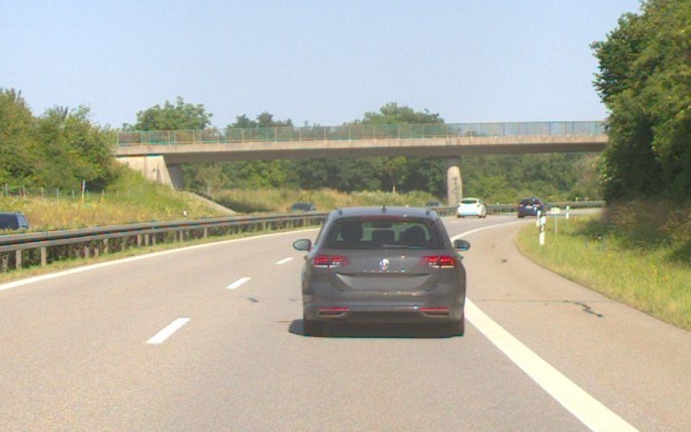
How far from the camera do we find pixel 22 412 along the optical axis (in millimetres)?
19237

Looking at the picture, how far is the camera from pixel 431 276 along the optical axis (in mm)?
28756

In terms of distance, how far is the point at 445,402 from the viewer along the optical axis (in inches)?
822

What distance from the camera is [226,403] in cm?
2068

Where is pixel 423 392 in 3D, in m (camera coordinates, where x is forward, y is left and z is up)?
(21.87, -0.59, -1.34)

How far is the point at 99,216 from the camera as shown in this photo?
65.4 m

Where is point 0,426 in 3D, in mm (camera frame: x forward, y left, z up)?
(18391, 2228, -1350)

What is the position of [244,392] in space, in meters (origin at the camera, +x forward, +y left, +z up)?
(21.66, 0.77, -1.33)

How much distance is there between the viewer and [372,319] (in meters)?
28.9

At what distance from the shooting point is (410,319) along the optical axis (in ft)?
94.8

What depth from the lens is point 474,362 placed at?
25.9 metres

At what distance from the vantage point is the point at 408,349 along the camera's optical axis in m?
28.1
